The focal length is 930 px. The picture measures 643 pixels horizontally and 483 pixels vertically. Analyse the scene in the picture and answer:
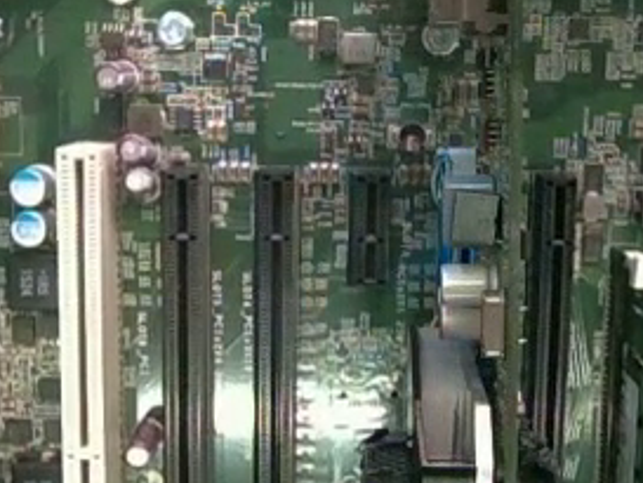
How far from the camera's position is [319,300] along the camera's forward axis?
0.701ft

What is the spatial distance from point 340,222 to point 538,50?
0.06 metres

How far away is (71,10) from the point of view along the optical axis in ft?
0.67

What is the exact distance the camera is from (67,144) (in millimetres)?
209

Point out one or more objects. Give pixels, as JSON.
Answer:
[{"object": "gpu", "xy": [448, 474]}]

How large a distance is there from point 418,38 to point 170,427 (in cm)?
10.4

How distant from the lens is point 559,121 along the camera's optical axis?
0.20 metres

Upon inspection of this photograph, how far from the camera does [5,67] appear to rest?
20.6 centimetres

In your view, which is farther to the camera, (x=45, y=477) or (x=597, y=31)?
(x=45, y=477)

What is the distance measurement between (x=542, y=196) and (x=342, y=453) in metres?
0.08

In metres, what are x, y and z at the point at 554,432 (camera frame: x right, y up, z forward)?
(0.054, -0.044, 0.213)

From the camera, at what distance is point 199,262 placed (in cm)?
21.2

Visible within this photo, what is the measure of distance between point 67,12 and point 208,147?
0.138 ft

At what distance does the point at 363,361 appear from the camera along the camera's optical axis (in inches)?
8.49

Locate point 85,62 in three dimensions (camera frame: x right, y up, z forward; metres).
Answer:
(-0.051, 0.039, 0.206)

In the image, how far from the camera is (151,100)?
0.21 m
